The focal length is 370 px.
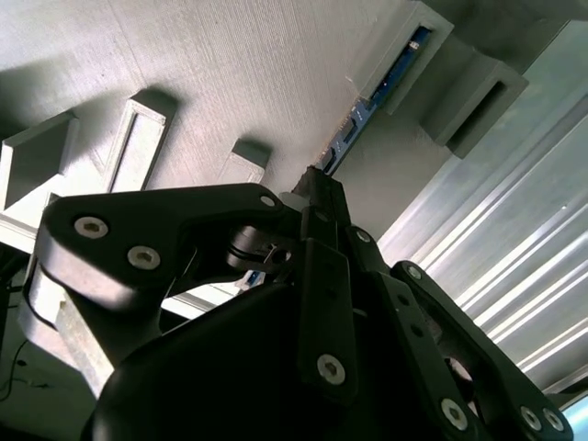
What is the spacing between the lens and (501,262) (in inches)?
8.20

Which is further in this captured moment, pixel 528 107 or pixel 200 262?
pixel 528 107

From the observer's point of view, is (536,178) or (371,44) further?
(536,178)

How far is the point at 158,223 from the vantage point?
0.281 ft

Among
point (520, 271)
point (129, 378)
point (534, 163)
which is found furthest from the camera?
point (520, 271)

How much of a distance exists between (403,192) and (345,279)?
0.10m

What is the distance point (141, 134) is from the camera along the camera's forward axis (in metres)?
0.16

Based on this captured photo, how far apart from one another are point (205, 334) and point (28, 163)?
0.13m

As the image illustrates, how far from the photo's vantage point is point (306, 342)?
0.07 metres

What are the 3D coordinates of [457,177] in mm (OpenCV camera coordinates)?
(82, -20, 181)

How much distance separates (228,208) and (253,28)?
0.08m

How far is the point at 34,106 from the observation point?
16.4 centimetres

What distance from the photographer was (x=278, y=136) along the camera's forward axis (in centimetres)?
16.7

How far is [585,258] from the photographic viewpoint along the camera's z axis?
204mm

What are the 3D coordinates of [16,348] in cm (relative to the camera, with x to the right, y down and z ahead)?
(-110.6, 52.4, 143.7)

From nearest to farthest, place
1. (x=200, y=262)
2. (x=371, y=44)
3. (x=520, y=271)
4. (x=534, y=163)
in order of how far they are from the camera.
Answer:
(x=200, y=262) < (x=371, y=44) < (x=534, y=163) < (x=520, y=271)

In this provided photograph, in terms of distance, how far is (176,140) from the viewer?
0.556ft

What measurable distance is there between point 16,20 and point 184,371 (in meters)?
0.16

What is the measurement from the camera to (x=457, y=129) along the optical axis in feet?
0.45

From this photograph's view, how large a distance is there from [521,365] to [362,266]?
220 mm

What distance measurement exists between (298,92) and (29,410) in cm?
216.1

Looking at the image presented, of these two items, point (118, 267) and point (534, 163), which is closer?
point (118, 267)

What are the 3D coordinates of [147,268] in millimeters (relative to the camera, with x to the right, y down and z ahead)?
(-29, 10, 73)
